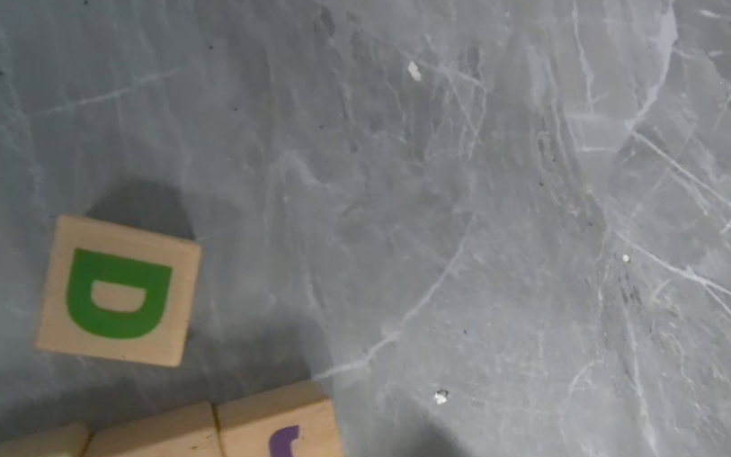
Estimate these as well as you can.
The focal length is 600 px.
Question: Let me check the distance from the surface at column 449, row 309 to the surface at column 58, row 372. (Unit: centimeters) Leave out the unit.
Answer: 11.1

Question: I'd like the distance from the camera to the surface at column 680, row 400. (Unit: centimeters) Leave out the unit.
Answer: 23.4

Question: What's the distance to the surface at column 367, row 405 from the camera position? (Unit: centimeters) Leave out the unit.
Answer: 20.0

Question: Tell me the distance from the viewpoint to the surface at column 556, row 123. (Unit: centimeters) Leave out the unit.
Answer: 22.3

